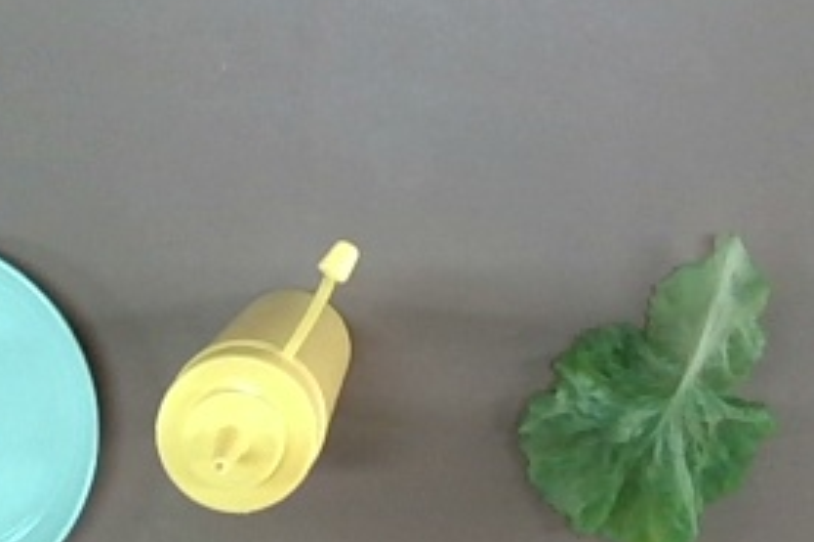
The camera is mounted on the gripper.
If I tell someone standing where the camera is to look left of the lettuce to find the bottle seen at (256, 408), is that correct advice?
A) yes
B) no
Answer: A) yes
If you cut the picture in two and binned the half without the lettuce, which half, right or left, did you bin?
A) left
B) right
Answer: A) left
